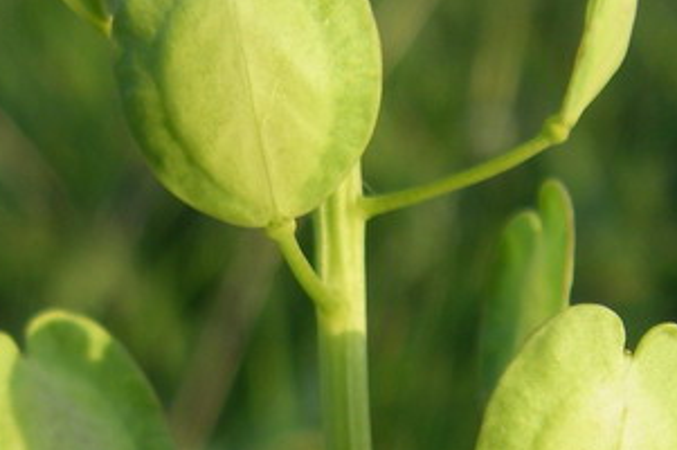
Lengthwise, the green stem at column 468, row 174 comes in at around one centimetre.
